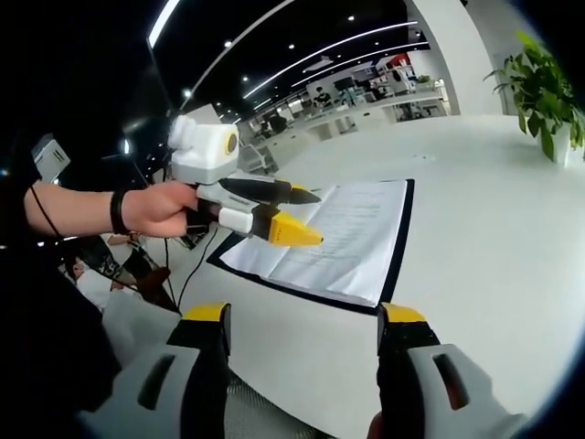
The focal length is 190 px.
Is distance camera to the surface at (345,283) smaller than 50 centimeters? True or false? true
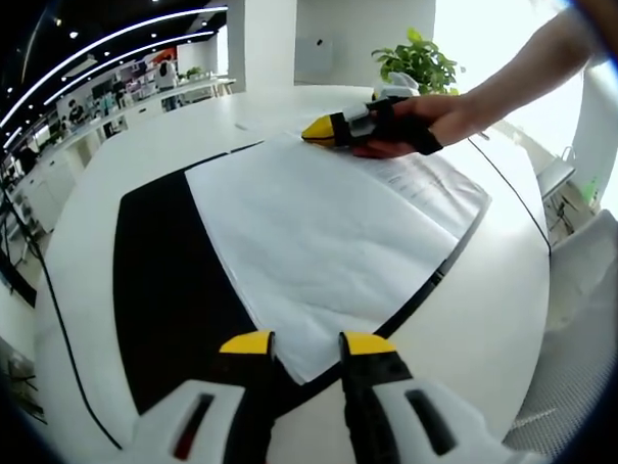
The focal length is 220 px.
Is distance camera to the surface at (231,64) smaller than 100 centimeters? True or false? false
